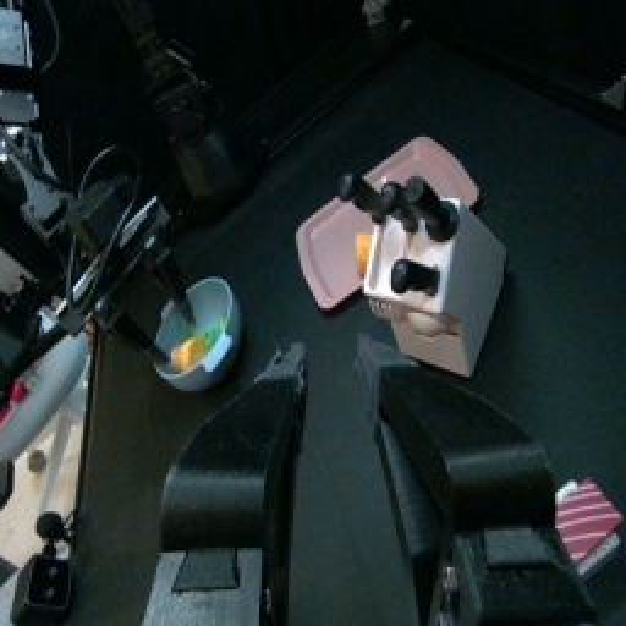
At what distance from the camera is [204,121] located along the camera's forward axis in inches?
26.18

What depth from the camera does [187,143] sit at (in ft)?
2.216

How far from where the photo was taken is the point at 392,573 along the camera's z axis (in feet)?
1.002

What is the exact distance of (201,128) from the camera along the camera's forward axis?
669mm

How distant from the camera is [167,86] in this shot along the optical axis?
64.2 cm

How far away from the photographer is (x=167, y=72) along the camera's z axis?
0.630 m
